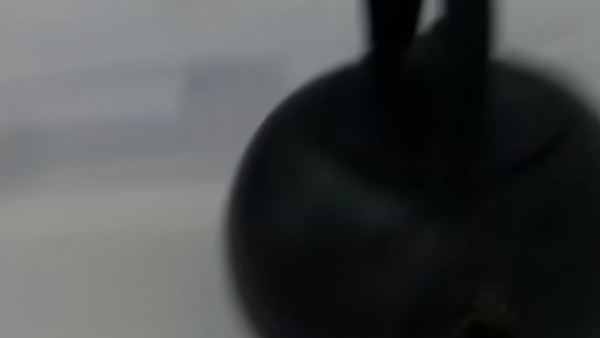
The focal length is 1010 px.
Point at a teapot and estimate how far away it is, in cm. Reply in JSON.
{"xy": [433, 263], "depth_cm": 26.3}
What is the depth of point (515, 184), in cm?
27.2
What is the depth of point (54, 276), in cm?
38.1
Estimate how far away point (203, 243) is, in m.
0.396
